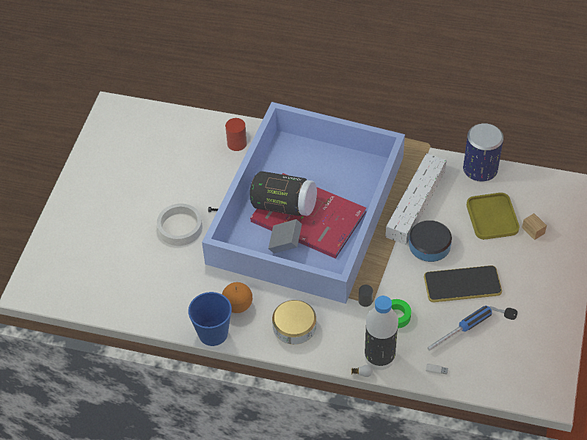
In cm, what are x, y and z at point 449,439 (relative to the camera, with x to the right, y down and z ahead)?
(25.5, 35.9, 194.0)

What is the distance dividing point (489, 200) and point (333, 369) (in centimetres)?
52.1

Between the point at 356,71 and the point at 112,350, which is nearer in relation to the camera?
the point at 112,350

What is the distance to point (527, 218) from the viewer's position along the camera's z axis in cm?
242.3

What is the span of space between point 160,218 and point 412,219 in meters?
0.52

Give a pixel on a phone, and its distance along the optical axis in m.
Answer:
[462,284], 2.352 m

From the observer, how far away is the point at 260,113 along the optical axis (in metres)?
3.85

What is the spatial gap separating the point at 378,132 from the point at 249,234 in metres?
0.35

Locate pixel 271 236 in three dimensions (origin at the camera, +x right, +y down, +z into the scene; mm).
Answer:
(-44, 33, 2405)

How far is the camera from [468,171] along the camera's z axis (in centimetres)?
251.2

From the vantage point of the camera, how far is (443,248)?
7.789ft

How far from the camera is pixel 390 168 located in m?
2.45

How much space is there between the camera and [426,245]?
93.65 inches

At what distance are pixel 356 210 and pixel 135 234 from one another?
1.508ft

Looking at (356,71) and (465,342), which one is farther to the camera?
(356,71)

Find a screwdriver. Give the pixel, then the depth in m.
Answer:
(467,324), 2.279 m

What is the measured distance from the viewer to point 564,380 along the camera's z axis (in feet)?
7.29

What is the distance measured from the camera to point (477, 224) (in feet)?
8.03

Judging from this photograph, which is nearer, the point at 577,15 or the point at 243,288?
the point at 243,288
